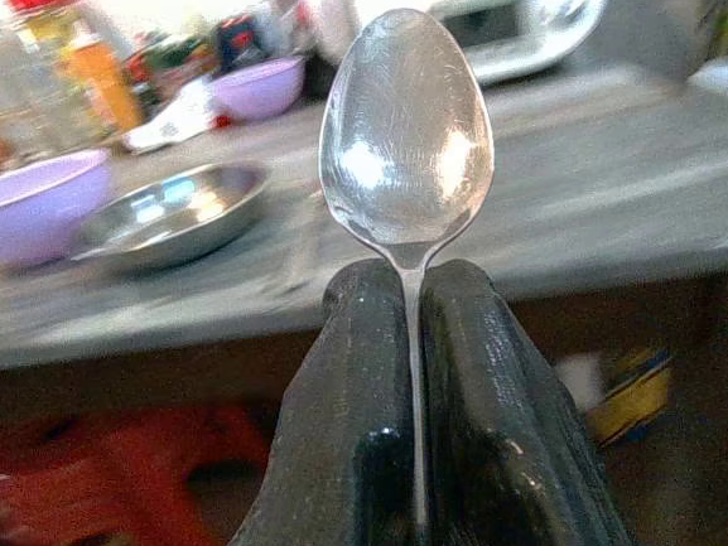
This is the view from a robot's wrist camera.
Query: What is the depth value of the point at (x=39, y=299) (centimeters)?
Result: 41.2 cm
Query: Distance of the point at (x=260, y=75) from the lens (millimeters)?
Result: 781 mm
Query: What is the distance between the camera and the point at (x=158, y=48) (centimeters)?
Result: 81.3 cm
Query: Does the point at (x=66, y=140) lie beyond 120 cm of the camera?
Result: No
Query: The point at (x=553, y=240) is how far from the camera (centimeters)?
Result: 31.1 cm
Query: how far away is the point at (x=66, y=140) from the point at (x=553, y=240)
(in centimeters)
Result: 86.1 cm
